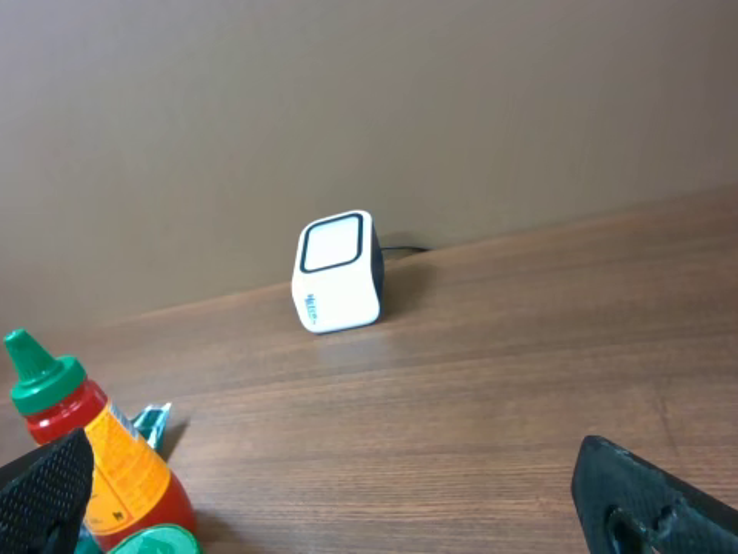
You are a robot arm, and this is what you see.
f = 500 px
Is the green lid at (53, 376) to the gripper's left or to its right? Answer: Left
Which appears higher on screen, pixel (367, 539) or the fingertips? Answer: The fingertips
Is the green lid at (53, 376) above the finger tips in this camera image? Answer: Yes
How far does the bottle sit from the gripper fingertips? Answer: About 0.268m
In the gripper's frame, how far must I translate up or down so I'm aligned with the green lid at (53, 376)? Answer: Down by 0.100m
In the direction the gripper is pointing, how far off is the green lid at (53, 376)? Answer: About 0.162m
